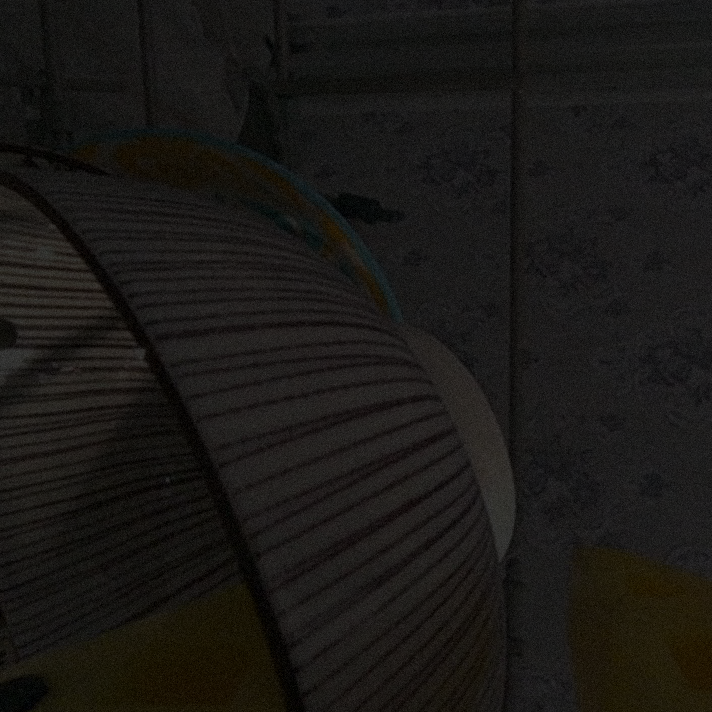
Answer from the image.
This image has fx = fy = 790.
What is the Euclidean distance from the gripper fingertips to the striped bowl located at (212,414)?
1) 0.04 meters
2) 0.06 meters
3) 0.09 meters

1

